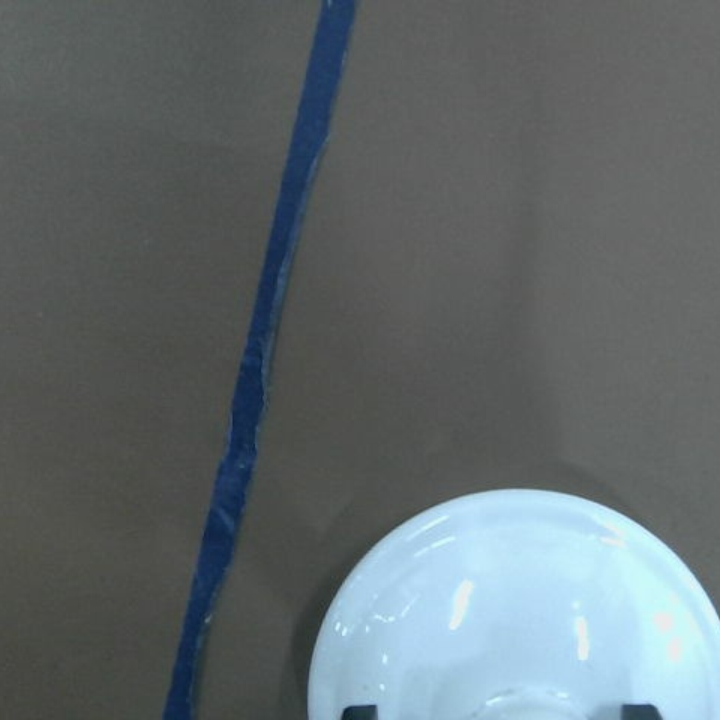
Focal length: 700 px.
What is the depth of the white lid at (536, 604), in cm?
17.6
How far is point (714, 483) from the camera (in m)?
0.185
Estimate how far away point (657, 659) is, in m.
0.171
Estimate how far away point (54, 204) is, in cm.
19.0
